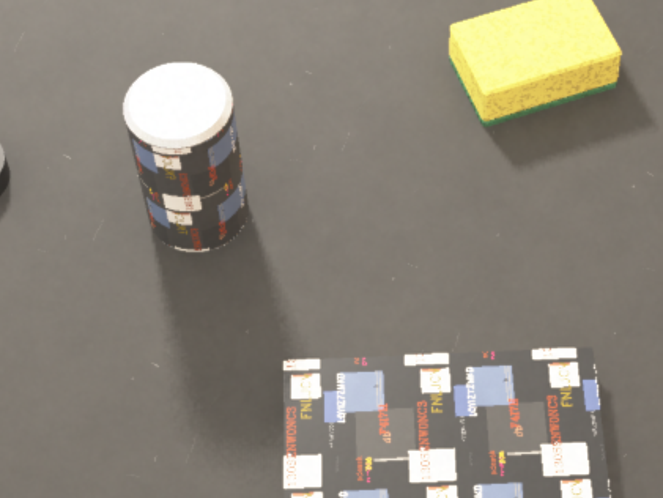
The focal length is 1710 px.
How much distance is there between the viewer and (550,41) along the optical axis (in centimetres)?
116.4

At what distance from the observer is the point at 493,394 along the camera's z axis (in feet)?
3.409

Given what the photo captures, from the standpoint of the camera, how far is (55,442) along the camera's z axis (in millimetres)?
1057

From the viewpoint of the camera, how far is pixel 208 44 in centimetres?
122.6

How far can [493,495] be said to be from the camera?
3.288ft

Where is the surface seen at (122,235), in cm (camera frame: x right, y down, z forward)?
(-13.8, -0.9, 113.9)

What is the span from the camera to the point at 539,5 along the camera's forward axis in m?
1.183

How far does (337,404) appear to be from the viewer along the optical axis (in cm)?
104.1

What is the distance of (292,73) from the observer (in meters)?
1.208

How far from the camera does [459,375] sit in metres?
1.047
